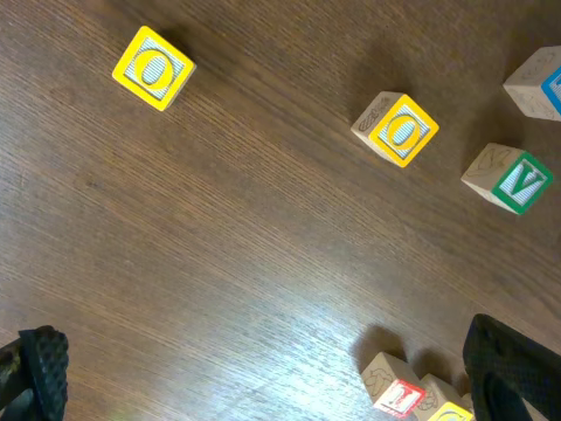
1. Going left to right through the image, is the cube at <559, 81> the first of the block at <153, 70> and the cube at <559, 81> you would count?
No
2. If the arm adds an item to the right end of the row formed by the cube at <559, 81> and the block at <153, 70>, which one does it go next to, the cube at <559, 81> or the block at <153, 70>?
The cube
